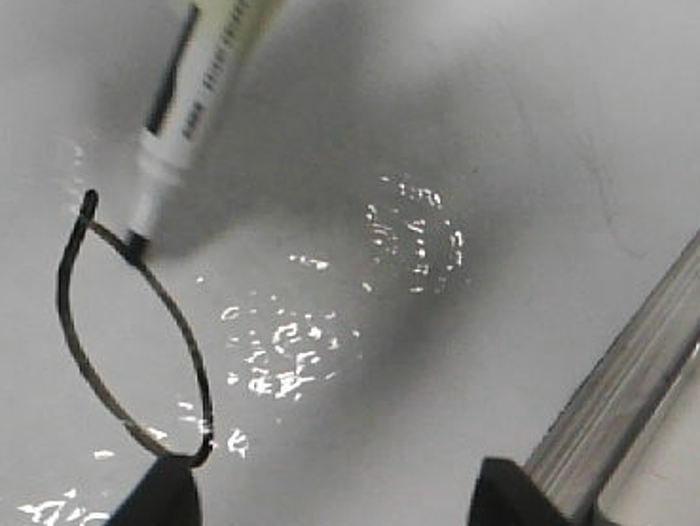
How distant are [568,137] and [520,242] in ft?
0.18

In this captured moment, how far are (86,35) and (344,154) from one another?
0.08 meters

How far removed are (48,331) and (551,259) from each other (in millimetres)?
161

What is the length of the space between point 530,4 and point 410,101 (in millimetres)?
86

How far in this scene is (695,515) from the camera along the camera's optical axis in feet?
1.47

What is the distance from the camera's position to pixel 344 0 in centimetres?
29.1

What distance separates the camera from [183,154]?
0.22 meters

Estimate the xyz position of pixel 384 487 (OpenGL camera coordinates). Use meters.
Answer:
(0.008, -0.055, -0.232)

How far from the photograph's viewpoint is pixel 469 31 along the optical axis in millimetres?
321

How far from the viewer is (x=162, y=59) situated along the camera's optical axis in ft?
0.80

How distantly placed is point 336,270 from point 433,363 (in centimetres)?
3.7

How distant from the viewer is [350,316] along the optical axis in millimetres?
246

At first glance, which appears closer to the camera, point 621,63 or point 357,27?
point 357,27

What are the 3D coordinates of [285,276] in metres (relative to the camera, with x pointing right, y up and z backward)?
(-0.017, -0.003, -0.239)

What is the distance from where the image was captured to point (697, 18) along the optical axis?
413 millimetres

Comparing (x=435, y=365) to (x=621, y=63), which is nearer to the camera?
(x=435, y=365)

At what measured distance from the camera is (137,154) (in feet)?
0.75

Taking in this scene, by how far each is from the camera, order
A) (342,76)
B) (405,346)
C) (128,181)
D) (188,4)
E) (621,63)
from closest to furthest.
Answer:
1. (188,4)
2. (128,181)
3. (405,346)
4. (342,76)
5. (621,63)

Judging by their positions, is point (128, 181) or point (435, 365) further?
point (435, 365)

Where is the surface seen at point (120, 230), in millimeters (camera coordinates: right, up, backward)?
(-54, 8, -219)

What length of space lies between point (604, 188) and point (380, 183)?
0.320 ft

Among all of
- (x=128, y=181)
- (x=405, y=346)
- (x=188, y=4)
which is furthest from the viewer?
(x=405, y=346)

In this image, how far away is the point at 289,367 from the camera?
230mm
